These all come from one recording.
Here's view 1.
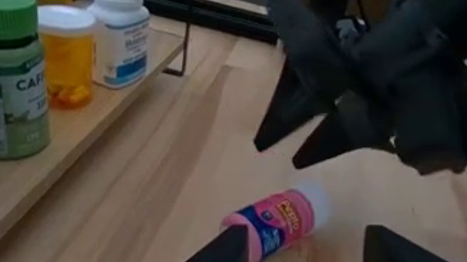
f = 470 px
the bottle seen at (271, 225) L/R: left
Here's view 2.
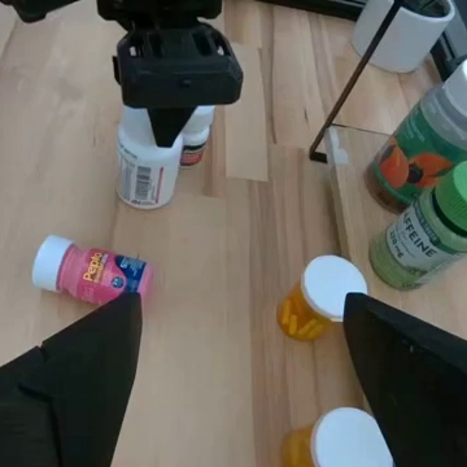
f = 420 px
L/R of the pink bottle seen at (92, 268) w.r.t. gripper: left
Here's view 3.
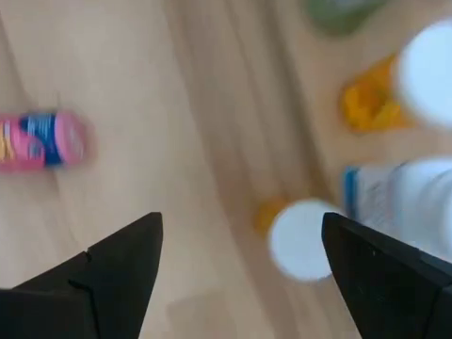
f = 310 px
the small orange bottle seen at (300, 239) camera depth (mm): 168
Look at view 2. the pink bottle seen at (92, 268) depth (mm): 282
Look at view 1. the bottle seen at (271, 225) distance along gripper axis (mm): 177
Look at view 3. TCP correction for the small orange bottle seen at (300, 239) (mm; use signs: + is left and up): [-35, -39]
